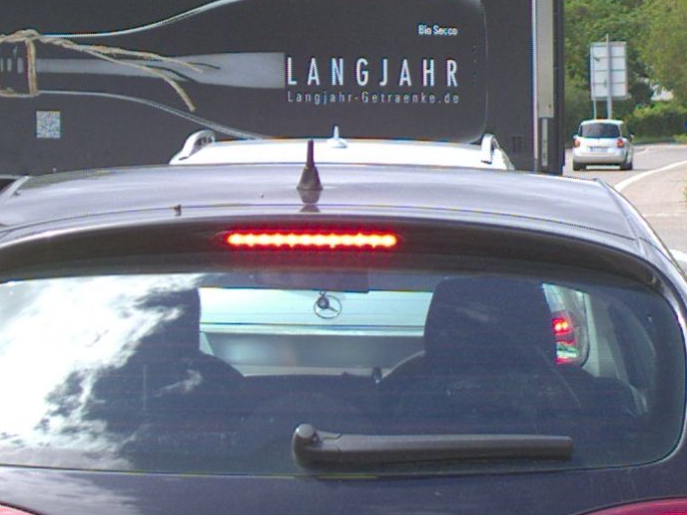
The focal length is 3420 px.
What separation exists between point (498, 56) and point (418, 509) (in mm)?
31626

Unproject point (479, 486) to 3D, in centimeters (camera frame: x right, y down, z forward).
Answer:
(20, 33, 491)

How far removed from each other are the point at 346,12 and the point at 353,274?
3033cm

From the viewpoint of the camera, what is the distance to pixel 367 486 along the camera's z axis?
485 centimetres

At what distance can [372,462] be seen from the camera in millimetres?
5374

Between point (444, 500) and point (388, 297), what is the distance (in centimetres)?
32

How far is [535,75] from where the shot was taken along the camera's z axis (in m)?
36.6

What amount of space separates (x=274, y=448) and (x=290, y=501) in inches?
19.9

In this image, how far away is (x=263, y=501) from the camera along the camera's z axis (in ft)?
16.3

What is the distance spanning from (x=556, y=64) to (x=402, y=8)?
2129 mm

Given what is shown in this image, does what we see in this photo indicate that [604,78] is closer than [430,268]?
No

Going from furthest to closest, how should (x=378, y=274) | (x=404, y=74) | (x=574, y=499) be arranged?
(x=404, y=74) → (x=378, y=274) → (x=574, y=499)

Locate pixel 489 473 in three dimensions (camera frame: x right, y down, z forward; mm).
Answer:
(213, 313, 5002)

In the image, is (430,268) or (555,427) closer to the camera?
(430,268)

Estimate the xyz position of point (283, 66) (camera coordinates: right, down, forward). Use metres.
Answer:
(-0.62, -1.95, 35.08)

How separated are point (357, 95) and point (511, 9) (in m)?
2.15

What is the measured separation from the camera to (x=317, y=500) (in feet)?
16.1

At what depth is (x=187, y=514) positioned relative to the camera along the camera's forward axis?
16.3 ft

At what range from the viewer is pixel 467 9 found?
36377 millimetres

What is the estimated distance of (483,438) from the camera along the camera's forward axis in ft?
17.8

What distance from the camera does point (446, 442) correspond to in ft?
18.5

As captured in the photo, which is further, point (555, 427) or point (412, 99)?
point (412, 99)

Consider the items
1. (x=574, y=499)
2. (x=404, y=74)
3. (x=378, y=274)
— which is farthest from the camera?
(x=404, y=74)
